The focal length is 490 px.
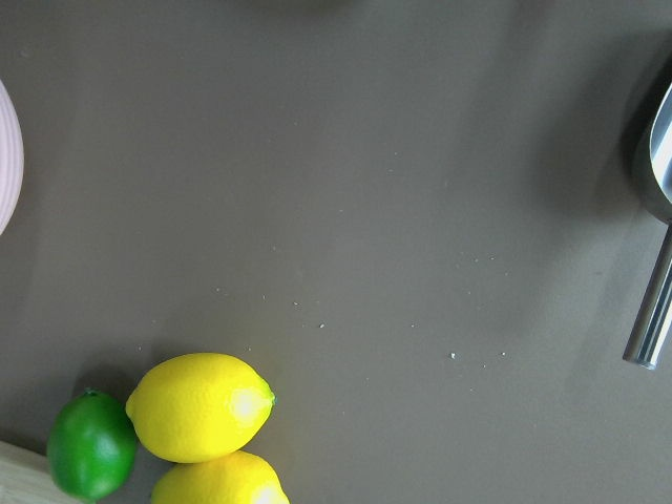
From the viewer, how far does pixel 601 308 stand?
357mm

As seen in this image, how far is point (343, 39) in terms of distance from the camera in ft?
1.07

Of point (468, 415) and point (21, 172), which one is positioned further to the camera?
point (468, 415)

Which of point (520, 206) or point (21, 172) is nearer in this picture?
point (21, 172)

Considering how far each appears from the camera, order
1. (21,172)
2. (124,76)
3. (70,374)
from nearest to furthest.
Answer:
(21,172) < (124,76) < (70,374)

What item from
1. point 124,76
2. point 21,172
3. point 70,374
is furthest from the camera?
point 70,374

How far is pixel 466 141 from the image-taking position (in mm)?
338

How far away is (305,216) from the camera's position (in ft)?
1.12

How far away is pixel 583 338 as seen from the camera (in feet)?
1.18

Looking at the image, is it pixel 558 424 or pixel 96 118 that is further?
pixel 558 424

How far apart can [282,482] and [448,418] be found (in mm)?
133

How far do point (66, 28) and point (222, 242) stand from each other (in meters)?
0.17

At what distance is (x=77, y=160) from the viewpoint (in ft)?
1.08

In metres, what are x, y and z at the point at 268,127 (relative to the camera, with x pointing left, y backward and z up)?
(0.047, -0.332, 0.084)

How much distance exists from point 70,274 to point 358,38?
10.12 inches

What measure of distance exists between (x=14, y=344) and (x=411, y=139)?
316 millimetres

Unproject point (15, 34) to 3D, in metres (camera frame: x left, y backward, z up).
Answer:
(0.213, -0.319, 0.143)

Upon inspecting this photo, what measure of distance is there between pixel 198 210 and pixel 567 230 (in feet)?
0.86

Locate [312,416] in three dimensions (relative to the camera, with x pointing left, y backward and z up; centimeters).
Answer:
(1.9, -35.8, -12.2)

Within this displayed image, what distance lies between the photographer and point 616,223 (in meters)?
0.35

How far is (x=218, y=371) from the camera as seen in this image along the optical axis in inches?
12.14

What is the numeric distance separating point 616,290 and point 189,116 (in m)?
0.33

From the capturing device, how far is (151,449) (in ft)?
0.99
